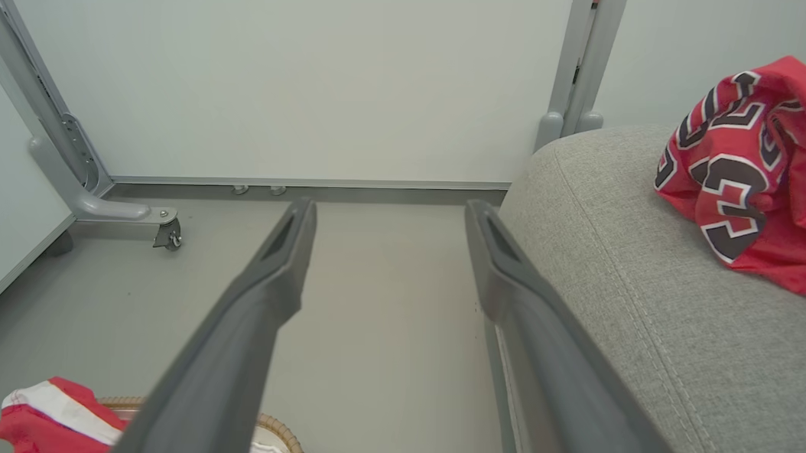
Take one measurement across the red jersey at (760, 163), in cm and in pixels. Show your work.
Actual span ≈ 12.8 cm
Opposite edges: (760, 67), (760, 274)
Span in the image = 274 − 67 = 207 px
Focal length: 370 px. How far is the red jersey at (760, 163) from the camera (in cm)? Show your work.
Distance = focal length × actual span / span in the image = 370 × 12.8 / 207 = 22.9 cm
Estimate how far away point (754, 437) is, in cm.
17.1
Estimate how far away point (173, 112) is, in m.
0.767
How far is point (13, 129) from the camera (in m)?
0.648
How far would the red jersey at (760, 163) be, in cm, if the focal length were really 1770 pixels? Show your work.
Distance = focal length × actual span / span in the image = 1770 × 12.8 / 207 = 109.4 cm
